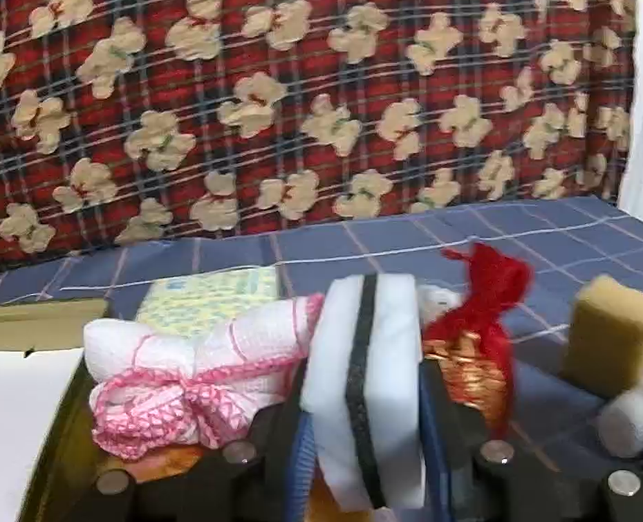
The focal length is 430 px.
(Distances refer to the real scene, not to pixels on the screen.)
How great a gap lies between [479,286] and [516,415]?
0.300ft

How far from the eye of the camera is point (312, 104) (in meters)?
0.46

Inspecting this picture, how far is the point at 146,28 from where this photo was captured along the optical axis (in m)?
0.36

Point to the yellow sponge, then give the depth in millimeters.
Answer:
[612, 339], 201 millimeters

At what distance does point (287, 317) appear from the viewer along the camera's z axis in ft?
0.43

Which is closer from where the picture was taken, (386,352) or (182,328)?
(386,352)

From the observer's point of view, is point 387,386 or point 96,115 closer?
point 387,386

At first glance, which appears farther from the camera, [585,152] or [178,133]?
[585,152]

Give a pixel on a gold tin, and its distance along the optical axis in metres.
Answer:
(35, 339), 0.269 metres

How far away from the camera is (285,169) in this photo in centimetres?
48.9

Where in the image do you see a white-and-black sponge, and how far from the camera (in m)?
(367,388), 0.092 m

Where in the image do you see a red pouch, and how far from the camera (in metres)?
(481, 339), 0.182 metres

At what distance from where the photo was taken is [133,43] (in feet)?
1.19

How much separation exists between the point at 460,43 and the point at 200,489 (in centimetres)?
55.2

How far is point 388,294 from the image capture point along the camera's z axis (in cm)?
12.1

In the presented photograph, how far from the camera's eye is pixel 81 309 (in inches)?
10.22

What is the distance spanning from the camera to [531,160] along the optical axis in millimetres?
564

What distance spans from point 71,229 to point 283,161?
0.27 meters

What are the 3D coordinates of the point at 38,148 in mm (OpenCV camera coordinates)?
(-316, -122, 378)

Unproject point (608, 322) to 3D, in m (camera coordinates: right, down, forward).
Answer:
(0.164, 0.036, 0.201)

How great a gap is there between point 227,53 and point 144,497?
431mm
